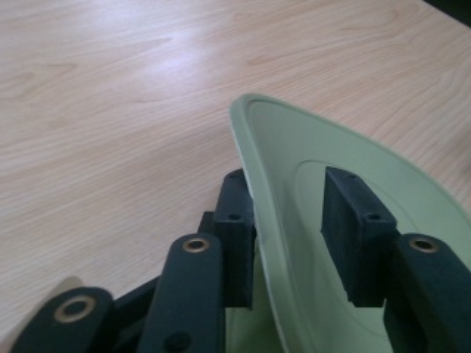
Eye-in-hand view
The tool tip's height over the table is 5.3 cm.
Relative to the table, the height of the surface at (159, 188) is 0.0 cm.
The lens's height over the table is 14.6 cm.
